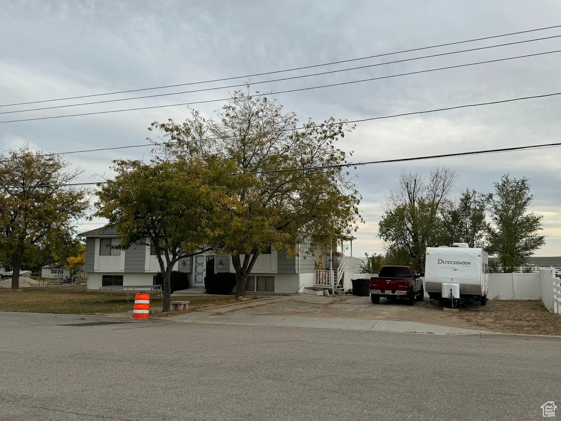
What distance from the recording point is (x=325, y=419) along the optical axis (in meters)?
4.96

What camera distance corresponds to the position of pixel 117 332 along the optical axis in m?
12.1

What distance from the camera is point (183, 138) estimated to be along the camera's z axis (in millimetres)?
22500

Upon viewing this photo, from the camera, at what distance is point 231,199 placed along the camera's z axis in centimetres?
1705

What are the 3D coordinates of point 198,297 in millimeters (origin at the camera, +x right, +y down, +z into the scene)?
(-4399, 4695, 25766)

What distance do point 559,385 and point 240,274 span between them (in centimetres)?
1860

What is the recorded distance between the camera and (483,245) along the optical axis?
3503cm

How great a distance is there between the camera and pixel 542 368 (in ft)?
25.2

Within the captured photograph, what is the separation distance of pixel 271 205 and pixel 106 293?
11.6 m

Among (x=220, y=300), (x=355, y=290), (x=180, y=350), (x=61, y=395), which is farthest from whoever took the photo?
(x=355, y=290)

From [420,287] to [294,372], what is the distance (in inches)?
726

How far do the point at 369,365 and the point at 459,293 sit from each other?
13272 millimetres

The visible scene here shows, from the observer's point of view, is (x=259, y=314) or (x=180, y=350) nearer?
(x=180, y=350)

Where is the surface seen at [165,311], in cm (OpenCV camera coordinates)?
(-428, 375, 1769)

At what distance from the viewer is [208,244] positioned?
17234mm

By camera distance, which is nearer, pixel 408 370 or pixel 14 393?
pixel 14 393

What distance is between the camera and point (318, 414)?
511cm

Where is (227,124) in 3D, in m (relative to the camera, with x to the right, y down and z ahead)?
(-2.53, -4.07, 22.70)

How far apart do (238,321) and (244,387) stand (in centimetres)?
953

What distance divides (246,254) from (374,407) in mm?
17102

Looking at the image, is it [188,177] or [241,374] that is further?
[188,177]

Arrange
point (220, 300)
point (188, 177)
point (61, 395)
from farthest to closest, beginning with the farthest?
point (220, 300) > point (188, 177) > point (61, 395)

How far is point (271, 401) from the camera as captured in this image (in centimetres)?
557
